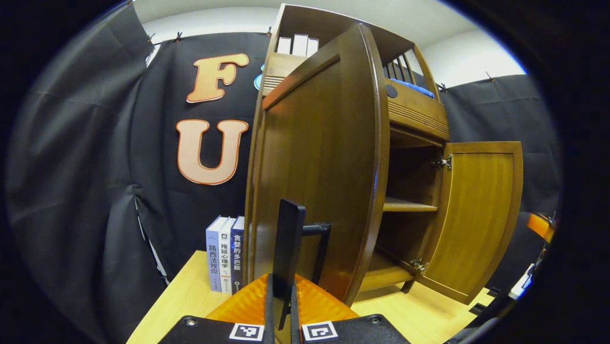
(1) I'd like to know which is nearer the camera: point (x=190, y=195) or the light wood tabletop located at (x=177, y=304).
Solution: light wood tabletop located at (x=177, y=304)
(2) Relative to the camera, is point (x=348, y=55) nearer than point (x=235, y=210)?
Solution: yes
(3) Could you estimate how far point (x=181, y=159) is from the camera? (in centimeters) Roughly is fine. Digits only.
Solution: 68
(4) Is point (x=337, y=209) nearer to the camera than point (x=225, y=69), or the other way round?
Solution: point (x=337, y=209)
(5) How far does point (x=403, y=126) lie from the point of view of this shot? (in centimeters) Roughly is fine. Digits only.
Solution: 42
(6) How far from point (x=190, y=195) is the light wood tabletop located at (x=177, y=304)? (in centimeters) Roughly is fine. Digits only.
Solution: 54
